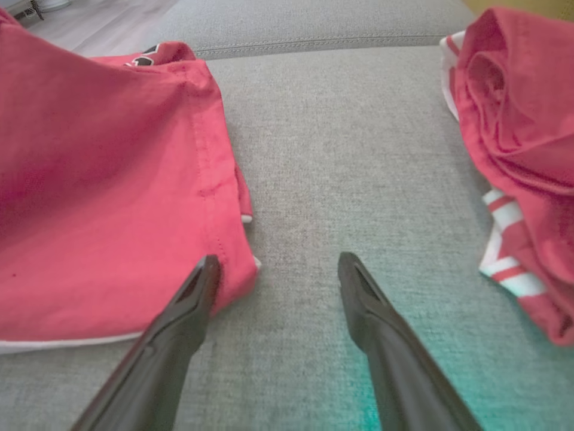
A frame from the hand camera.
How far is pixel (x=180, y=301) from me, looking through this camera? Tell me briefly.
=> Pixel (x=180, y=301) lies at roughly 8 cm from the camera.
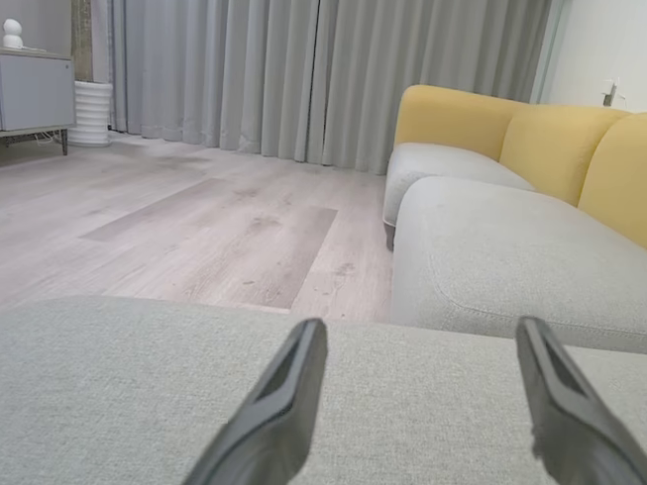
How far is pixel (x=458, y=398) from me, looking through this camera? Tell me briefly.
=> Pixel (x=458, y=398) lies at roughly 32 cm from the camera.
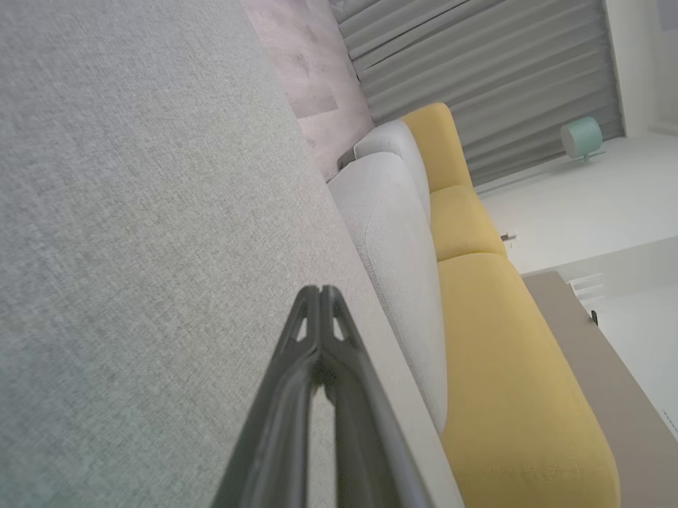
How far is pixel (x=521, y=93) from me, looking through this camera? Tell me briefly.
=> Pixel (x=521, y=93) lies at roughly 319 cm from the camera.
